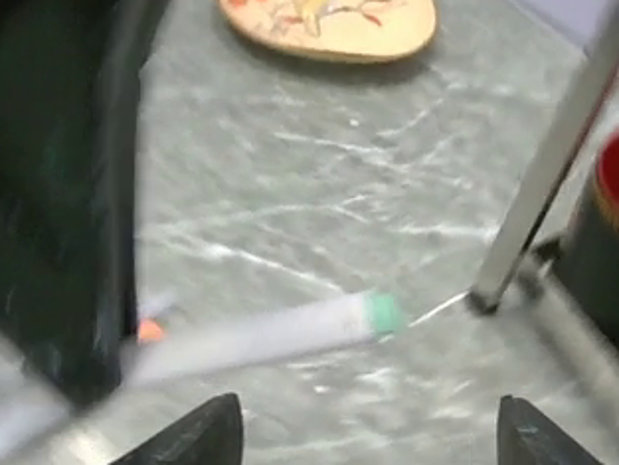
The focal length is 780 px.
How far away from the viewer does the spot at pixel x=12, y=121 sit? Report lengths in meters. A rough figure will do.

~0.17 m

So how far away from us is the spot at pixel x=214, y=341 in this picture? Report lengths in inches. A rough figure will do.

~7 in

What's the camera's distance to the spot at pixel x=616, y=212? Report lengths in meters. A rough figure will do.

~0.40 m

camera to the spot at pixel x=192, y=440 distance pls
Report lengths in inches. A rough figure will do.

~5 in

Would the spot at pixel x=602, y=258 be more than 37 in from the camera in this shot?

Nope

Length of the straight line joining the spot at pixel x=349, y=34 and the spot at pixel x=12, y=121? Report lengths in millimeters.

~564 mm

